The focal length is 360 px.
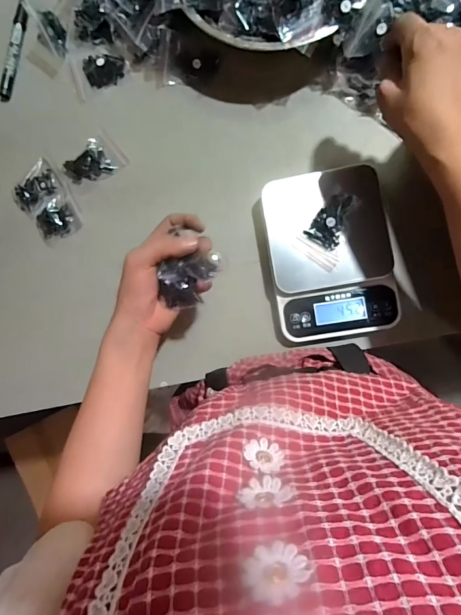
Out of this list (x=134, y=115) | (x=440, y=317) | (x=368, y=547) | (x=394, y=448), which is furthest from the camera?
(x=134, y=115)

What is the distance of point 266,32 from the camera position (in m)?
0.407

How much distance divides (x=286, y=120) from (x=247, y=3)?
0.427 ft

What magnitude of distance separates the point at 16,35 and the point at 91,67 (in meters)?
0.117

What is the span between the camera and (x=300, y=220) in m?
0.437

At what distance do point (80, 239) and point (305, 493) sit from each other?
43.7 centimetres

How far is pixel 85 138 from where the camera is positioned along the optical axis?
0.491m

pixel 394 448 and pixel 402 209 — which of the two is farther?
pixel 402 209

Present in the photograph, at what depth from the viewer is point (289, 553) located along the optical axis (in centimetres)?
16.5

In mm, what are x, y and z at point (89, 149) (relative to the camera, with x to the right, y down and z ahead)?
(-187, -210, 483)

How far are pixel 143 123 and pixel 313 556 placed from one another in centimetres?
51.4

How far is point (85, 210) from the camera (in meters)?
0.495

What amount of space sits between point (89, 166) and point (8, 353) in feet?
1.107

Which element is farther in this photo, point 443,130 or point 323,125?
point 323,125

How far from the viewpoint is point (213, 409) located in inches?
11.23

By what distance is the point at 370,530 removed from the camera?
0.171 m

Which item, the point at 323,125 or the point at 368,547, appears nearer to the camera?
the point at 368,547

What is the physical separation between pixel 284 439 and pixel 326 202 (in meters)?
0.291

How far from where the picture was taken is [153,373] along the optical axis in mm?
475

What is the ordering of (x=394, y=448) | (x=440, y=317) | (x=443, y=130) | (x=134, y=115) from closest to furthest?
(x=394, y=448)
(x=443, y=130)
(x=440, y=317)
(x=134, y=115)

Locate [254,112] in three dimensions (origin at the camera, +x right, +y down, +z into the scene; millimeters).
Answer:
(31, -257, 481)

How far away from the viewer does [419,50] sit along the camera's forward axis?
11.53 inches

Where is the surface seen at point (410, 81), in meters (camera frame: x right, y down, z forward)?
(0.150, -0.188, 0.303)
